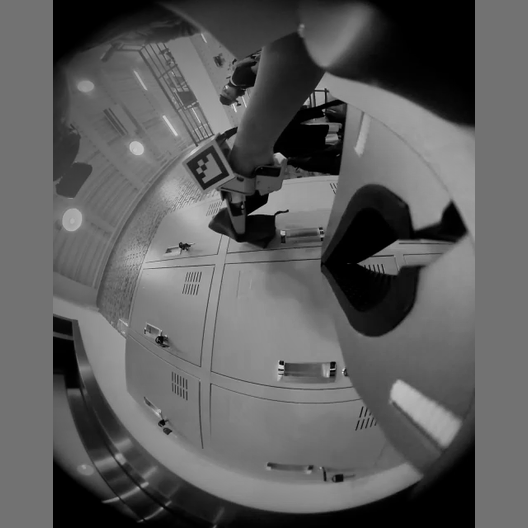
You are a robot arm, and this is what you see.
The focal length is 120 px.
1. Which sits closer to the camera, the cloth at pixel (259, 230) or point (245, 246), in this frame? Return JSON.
{"value": "cloth at pixel (259, 230)"}
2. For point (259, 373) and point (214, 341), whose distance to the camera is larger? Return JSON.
{"value": "point (214, 341)"}
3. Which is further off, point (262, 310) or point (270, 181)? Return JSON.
{"value": "point (262, 310)"}
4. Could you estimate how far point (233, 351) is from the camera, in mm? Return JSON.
{"value_mm": 229}
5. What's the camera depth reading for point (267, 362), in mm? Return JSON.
{"value_mm": 206}
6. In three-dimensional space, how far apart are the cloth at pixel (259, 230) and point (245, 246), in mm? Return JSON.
{"value_mm": 69}
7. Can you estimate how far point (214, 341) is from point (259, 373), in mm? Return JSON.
{"value_mm": 120}
